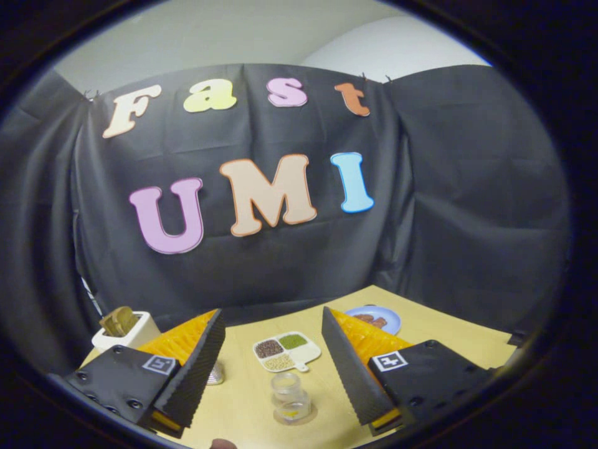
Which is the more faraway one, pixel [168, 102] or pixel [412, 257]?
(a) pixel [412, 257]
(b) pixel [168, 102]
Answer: a
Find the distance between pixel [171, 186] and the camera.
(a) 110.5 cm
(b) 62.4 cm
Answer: b
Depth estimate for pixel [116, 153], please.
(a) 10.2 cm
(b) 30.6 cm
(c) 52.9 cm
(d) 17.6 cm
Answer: c
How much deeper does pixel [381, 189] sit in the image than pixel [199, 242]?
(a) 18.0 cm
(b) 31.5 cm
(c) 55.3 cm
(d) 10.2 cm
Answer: b
